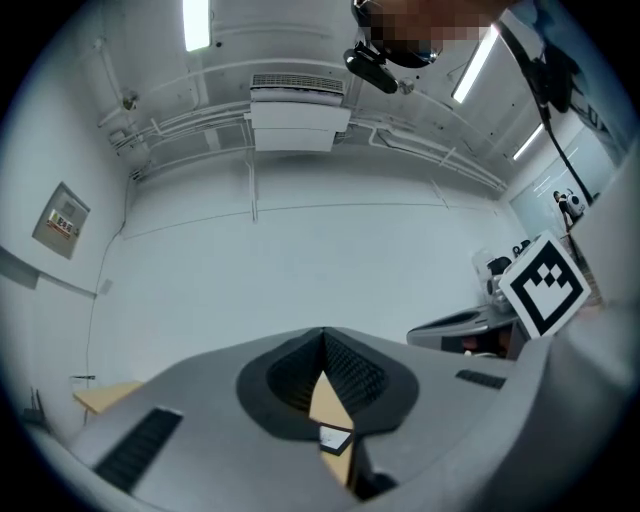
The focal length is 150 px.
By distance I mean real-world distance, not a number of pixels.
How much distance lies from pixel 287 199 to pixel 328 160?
791 mm

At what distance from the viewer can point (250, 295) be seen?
2.927 feet

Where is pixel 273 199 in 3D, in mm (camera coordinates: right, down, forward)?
(-403, -487, 1215)

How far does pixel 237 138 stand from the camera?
1.336 metres

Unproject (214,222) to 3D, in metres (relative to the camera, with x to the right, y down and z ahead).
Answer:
(-0.838, -0.268, 1.037)

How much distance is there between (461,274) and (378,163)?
5.467 ft

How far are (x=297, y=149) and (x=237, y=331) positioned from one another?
1625 mm

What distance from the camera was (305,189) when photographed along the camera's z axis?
1.318 meters

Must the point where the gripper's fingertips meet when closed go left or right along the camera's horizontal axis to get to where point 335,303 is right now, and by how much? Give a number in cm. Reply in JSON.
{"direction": "right", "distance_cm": 8.9}

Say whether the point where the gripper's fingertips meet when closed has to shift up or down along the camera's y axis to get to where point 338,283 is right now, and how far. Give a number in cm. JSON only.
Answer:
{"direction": "down", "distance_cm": 13.4}

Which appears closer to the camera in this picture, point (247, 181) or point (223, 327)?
point (223, 327)

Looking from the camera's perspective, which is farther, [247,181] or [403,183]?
[403,183]

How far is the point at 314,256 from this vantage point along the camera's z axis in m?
1.072

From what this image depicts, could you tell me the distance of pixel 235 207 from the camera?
1119mm

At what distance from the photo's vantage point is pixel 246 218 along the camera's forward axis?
1.098 m

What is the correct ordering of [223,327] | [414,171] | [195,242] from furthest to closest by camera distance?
1. [414,171]
2. [195,242]
3. [223,327]

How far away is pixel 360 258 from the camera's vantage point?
1128 millimetres

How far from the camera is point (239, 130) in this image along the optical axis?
1267 mm

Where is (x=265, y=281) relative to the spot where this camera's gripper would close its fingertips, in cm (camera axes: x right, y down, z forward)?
(-36.8, 11.1, 83.5)

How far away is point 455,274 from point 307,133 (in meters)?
2.016

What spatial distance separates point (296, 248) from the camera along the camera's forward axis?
107.3cm

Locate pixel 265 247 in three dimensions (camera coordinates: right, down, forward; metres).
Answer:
(-0.392, -0.063, 1.036)

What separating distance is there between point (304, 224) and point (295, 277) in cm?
43.0

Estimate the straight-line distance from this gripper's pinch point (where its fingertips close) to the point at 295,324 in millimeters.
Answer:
864

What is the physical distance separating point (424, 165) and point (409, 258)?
6.672ft

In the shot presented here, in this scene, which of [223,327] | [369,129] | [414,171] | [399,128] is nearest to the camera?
[223,327]
